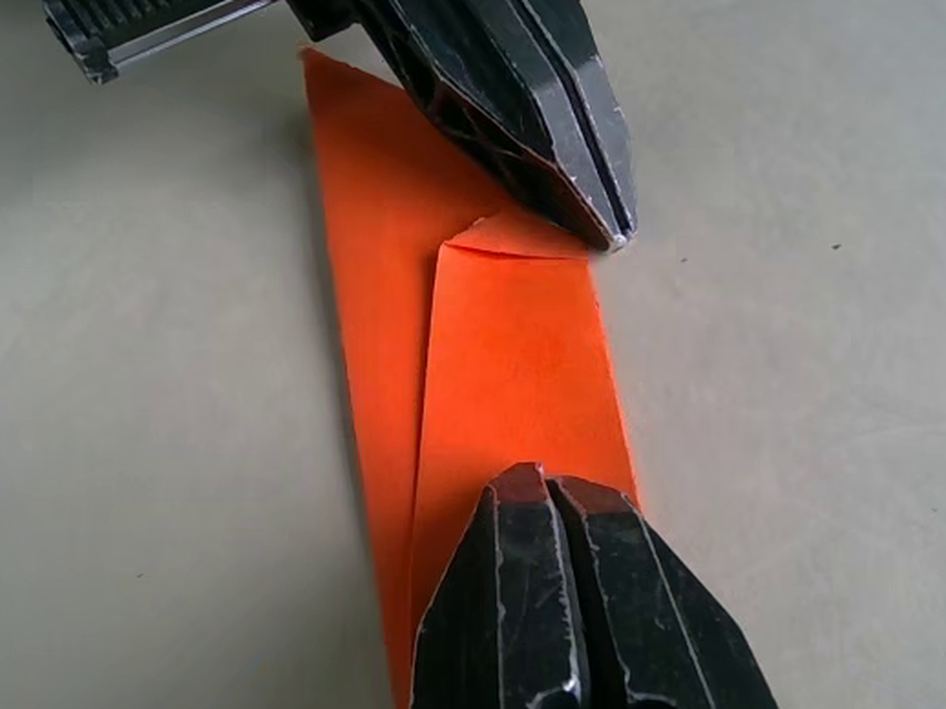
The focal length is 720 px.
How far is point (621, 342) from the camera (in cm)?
11.8
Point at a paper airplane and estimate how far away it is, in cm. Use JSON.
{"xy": [501, 364], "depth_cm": 12.0}
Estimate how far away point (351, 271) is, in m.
0.133
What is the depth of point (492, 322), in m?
0.124
